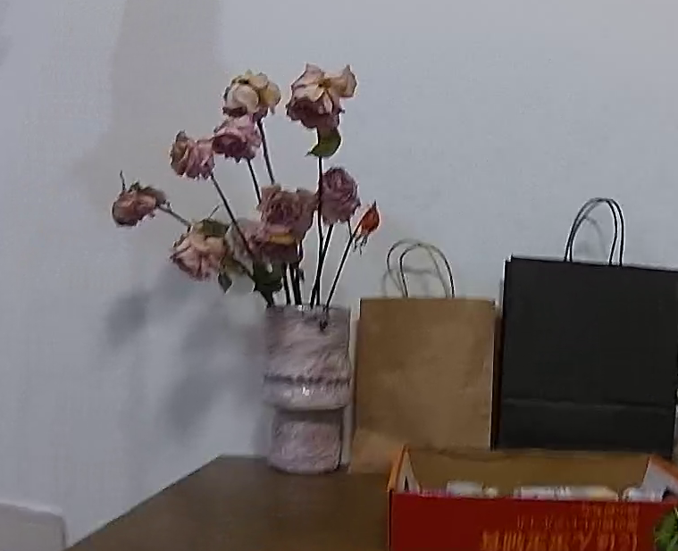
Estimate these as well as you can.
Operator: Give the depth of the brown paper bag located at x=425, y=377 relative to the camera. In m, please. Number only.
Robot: 0.958
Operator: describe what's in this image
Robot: A vase of wilted pink roses stands on a dark brown table against a pale wall, next to two paper bags and an open red box.
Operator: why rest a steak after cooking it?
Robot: So it keeps more of its juices
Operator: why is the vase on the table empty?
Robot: It isn't, it's holding flowers
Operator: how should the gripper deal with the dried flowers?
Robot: Gently, by the stems; petals are brittle
